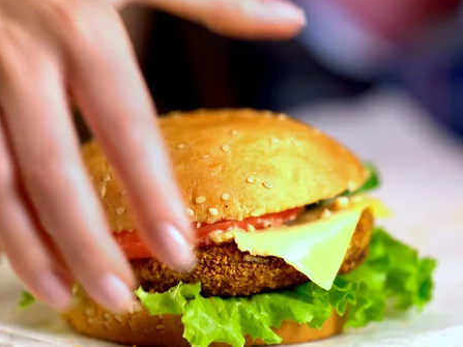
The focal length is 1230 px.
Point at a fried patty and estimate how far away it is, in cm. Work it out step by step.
Pixel: (244, 268)
Opposite edges: (139, 281), (367, 252)
Apparent span = sqrt((367 - 139)**2 + (281 - 252)**2) = 230 px
True span ~ 8.6 cm
Depth = focal length * true span / apparent span = 1230 * 8.6 / 230 = 46.0 cm
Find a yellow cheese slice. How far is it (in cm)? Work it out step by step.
Pixel: (313, 241)
Opposite edges: (240, 250), (387, 214)
Apparent span = sqrt((387 - 240)**2 + (250 - 214)**2) = 151 px
True span ~ 5.6 cm
Depth = focal length * true span / apparent span = 1230 * 5.6 / 151 = 45.6 cm
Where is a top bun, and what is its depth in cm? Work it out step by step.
Pixel: (237, 165)
Opposite edges: (90, 173), (359, 161)
Apparent span = sqrt((359 - 90)**2 + (173 - 161)**2) = 269 px
True span ~ 10.4 cm
Depth = focal length * true span / apparent span = 1230 * 10.4 / 269 = 47.6 cm
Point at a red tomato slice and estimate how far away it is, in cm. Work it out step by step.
Pixel: (201, 232)
Opposite edges: (120, 247), (302, 209)
Apparent span = sqrt((302 - 120)**2 + (247 - 209)**2) = 186 px
True span ~ 7.0 cm
Depth = focal length * true span / apparent span = 1230 * 7.0 / 186 = 46.3 cm
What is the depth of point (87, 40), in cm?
34.3
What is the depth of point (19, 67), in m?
0.342
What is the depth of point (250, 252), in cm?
44.9
